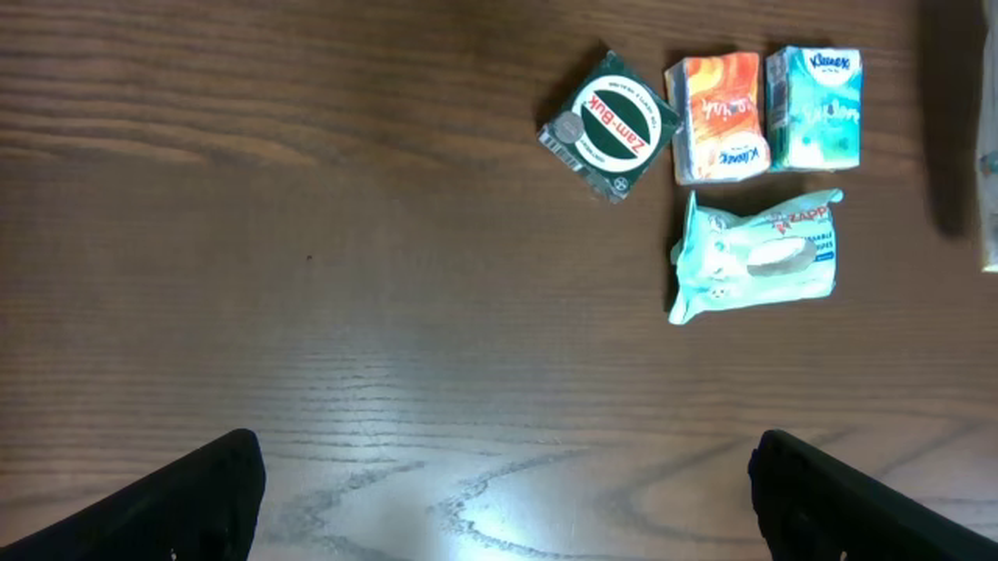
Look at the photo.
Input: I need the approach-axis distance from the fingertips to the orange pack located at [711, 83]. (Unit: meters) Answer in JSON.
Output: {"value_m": 0.248}
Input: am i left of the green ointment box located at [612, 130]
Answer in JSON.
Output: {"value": true}
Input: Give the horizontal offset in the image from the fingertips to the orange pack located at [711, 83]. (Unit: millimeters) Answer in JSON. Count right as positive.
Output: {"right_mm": 124}
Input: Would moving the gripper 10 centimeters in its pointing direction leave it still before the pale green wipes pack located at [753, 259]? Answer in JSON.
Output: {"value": true}
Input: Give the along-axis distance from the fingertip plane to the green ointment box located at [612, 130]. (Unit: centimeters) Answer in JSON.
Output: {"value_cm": 23.3}
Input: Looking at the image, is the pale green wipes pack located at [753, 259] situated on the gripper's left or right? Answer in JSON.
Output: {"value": "right"}
